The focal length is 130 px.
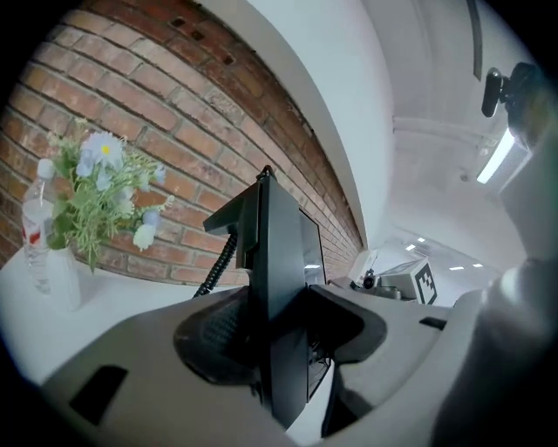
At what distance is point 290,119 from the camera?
405 millimetres

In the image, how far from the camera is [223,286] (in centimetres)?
44.9

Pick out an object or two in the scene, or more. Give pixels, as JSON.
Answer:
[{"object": "plastic bottle", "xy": [37, 228]}, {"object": "coiled cord", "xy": [220, 261]}]

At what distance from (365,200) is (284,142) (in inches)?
30.87

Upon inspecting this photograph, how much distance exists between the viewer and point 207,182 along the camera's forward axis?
31.0 centimetres

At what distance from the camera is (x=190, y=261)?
1.115 ft

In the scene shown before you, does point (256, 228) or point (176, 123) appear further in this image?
point (176, 123)

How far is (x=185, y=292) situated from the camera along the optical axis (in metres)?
0.318

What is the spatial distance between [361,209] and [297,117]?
0.758 meters

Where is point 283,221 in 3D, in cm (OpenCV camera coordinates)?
(0.3, -0.1, 9.4)

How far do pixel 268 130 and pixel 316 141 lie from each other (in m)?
0.270

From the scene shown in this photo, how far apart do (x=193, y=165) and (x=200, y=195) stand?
0.077 metres

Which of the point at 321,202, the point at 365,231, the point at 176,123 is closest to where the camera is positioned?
the point at 176,123

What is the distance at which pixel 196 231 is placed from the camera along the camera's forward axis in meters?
0.331

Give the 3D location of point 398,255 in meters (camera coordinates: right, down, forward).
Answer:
(3.771, 1.046, 3.330)

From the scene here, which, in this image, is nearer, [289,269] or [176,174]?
[289,269]

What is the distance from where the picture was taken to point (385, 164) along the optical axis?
43.81 inches

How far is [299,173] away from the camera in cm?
53.1
